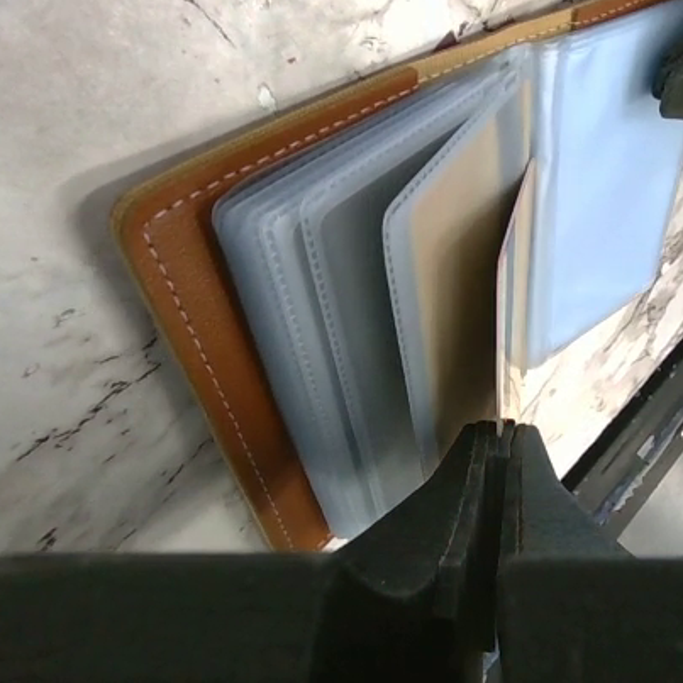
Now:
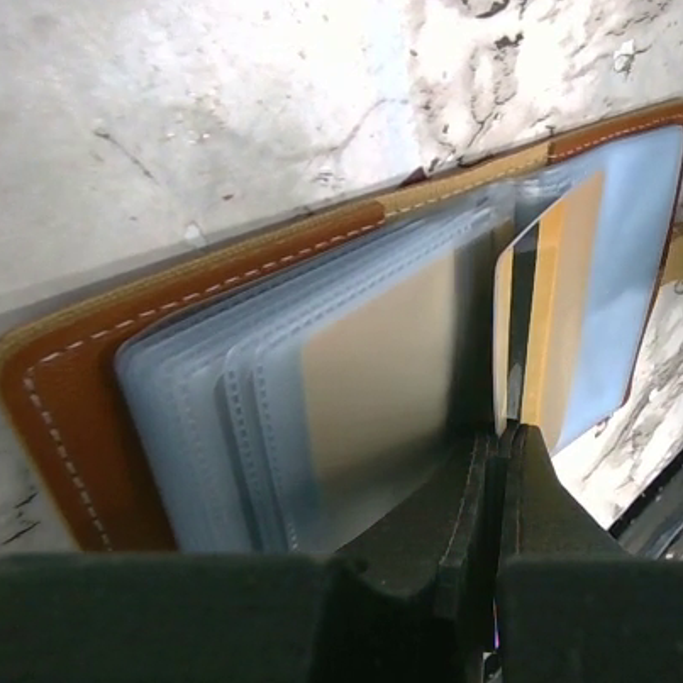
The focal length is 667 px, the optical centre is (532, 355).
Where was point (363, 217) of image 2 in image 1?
[400, 83]
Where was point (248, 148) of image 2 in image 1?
[305, 11]
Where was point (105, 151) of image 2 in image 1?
[192, 15]
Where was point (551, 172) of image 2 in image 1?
[571, 37]
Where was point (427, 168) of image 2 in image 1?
[457, 32]
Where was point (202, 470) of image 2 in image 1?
[297, 306]
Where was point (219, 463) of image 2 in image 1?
[310, 300]
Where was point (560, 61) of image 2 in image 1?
out of view
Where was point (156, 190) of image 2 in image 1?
[234, 53]
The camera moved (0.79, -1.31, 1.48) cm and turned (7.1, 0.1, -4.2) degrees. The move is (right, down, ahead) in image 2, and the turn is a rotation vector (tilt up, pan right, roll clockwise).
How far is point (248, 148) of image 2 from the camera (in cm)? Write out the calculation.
Same point in image 1: (305, 11)
Lens distortion: small
Without the rotation = (305, 11) rotated by (-7.1, -0.1, 4.2) degrees = (338, 95)
Disparity in x = 338 - 248 = 90 px
Pixels from centre = 338 - 532 = -194 px
Depth = (focal length * move right - pixels from centre * move ahead) / disparity = (667 * 0.79 - (-194) * 1.48) / 90 = (526.93 - (-287.12)) / 90 = 814.05 / 90 = 9.0 cm
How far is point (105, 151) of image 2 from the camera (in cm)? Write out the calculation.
Same point in image 1: (192, 15)
Lens distortion: small
Without the rotation = (192, 15) rotated by (-7.1, -0.1, 4.2) degrees = (231, 91)
Disparity in x = 231 - 105 = 126 px
Pixels from centre = 231 - 532 = -301 px
Depth = (focal length * move right - pixels from centre * move ahead) / disparity = (667 * 0.79 - (-301) * 1.48) / 126 = (526.93 - (-445.48)) / 126 = 972.41 / 126 = 7.7 cm
